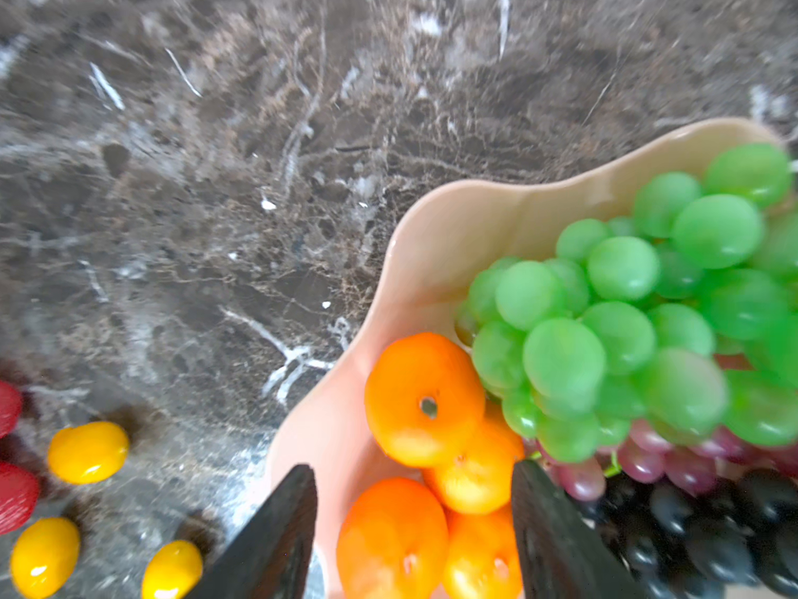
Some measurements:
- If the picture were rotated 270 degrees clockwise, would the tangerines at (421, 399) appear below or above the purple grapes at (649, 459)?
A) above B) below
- B) below
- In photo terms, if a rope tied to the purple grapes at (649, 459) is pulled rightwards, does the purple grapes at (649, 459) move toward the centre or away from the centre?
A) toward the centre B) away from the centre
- B) away from the centre
